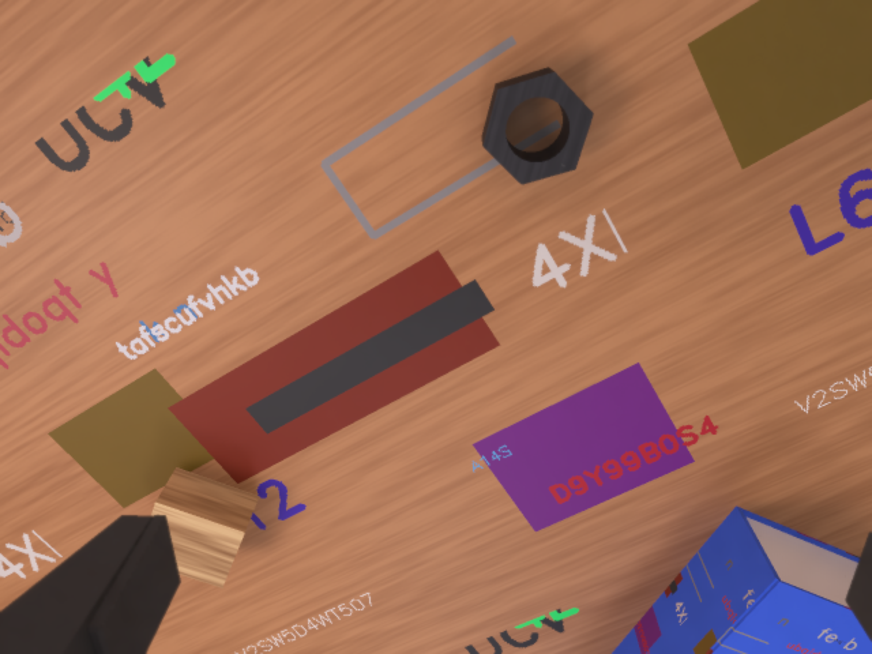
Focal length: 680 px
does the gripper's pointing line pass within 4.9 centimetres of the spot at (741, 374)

No.

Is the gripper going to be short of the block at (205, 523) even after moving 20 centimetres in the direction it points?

No.

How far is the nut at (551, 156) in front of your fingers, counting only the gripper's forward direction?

The nut at (551, 156) lies ahead of the gripper tips, along the gripper axis, by 10.2 centimetres.

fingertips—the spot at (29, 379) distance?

Measured at the fingertips, my distance to the spot at (29, 379) is 19.4 centimetres.

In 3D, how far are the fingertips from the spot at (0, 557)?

The distance from the fingertips to the spot at (0, 557) is 24.8 centimetres.

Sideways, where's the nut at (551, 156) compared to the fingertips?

Laterally, the nut at (551, 156) lies away from the gripper tips by 1.5 centimetres right.

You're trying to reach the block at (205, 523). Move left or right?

Measured against the claw, the block at (205, 523) lies left.

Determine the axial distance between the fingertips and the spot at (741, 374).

The approach-axis offset between the TCP and the spot at (741, 374) is 11.4 centimetres.

